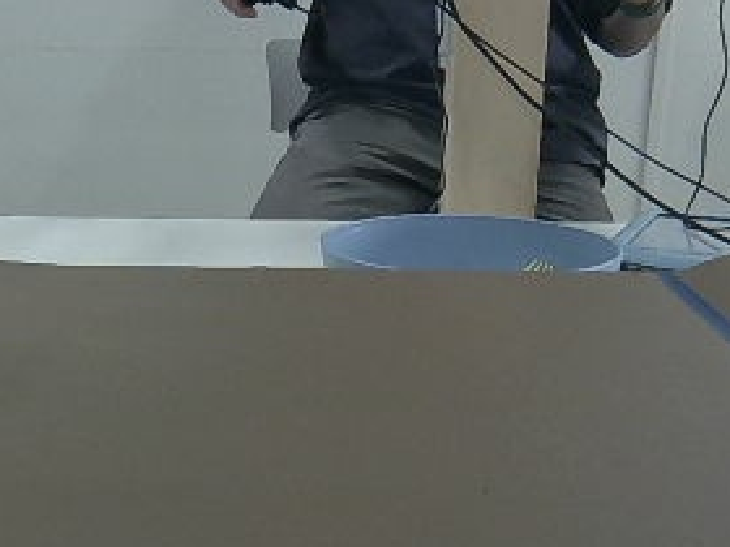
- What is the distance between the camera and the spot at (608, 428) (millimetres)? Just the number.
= 461
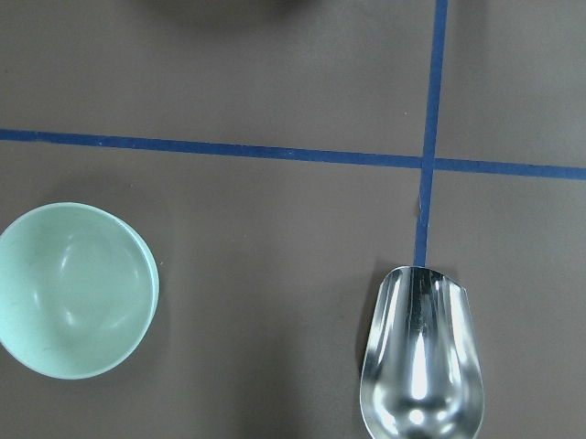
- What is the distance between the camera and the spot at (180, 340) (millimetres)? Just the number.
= 374
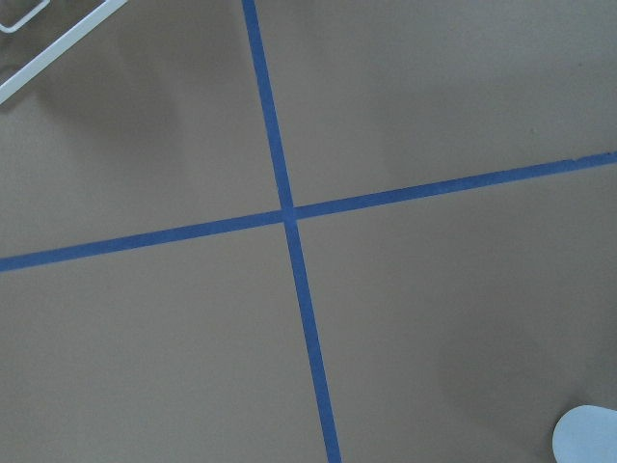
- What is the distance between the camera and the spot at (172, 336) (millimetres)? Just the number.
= 333
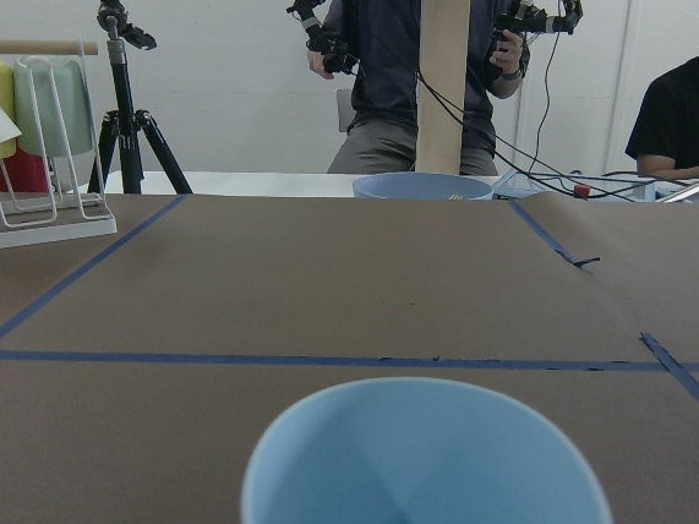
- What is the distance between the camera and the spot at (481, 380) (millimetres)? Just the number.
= 306
